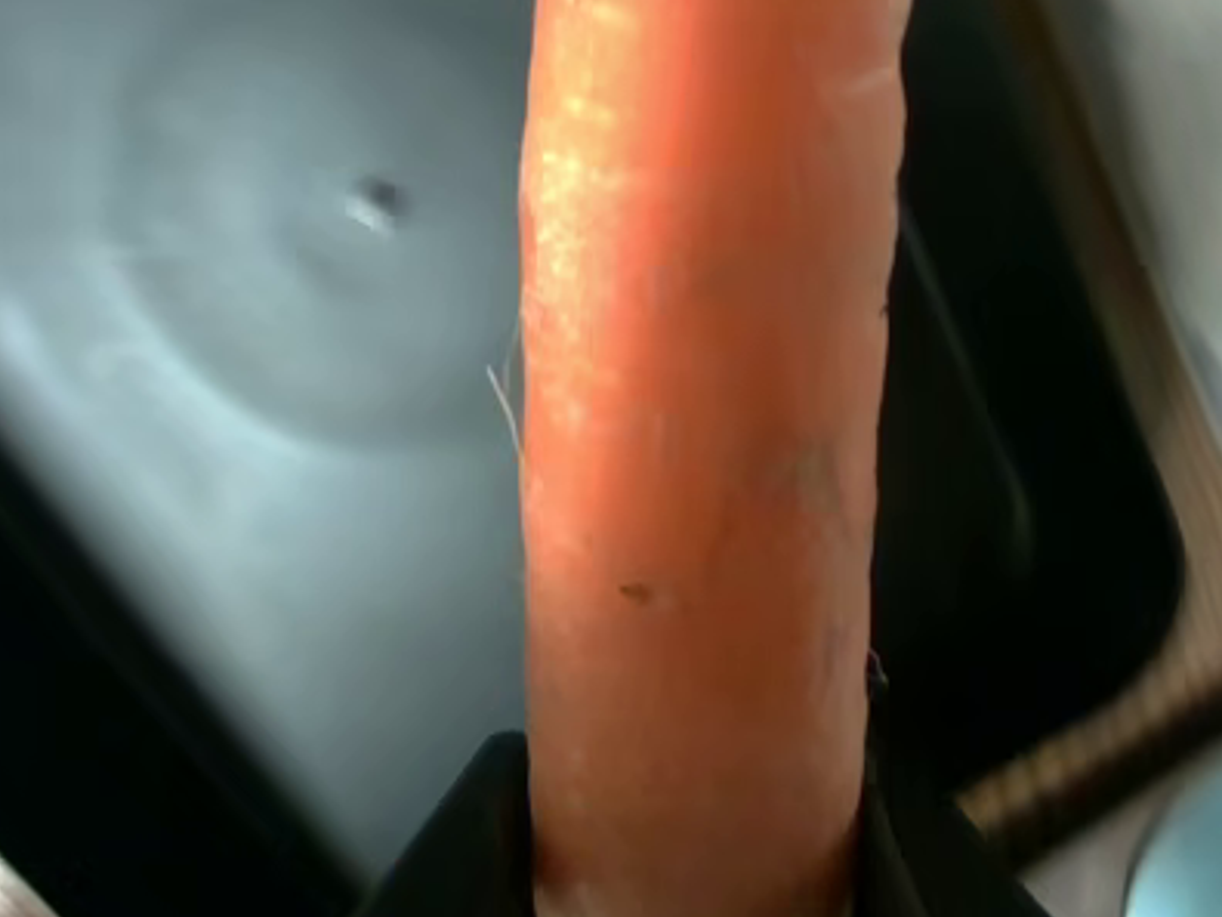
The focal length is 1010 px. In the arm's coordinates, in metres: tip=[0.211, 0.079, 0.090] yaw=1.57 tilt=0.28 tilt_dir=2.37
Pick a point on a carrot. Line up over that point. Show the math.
Carrot: pixel (714, 112)
Going straight down, the gripper lands at: (689, 781)
Error right in the image ~ -0.002 m
Error up in the image ~ 0.060 m
Image right, in the arm's axes = (cos(yaw), sin(yaw)) = (cos(1.57), sin(1.57)) = (0.001, 1.000)
Image up, in the arm's axes = (-sin(yaw), cos(yaw)) = (-1.000, 0.001)
Move = error right * image right + error up * image up = -0.002 * (0.001, 1.000) + 0.060 * (-1.000, 0.001) = (-0.060, -0.002) m
New position = tip + move = (0.211, 0.079) + (-0.060, -0.002) = (0.151, 0.077) m
Length of the move = sqrt((-0.060)**2 + (-0.002)**2) = 0.060 m
Lined up to begin with (within 0.02 m)? 0.060 >= 0.02, so no
